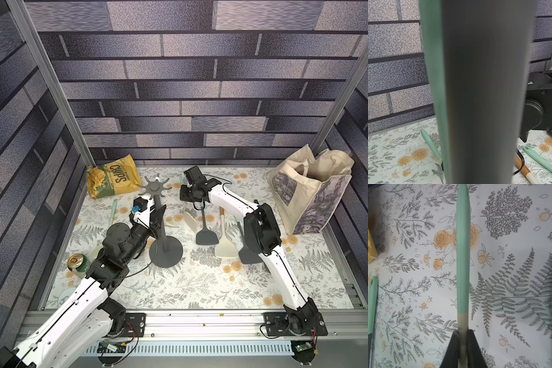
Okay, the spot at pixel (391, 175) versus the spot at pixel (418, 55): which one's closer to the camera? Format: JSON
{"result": "spot at pixel (391, 175)"}
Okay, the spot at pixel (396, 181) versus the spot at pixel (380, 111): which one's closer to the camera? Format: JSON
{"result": "spot at pixel (396, 181)"}
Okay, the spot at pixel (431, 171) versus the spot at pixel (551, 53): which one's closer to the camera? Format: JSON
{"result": "spot at pixel (431, 171)"}
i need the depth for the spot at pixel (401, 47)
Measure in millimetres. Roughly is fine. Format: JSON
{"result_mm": 533}
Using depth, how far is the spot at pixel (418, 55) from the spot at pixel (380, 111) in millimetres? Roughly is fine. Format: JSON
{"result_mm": 199}
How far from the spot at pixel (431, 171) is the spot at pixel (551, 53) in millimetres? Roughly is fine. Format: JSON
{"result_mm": 730}
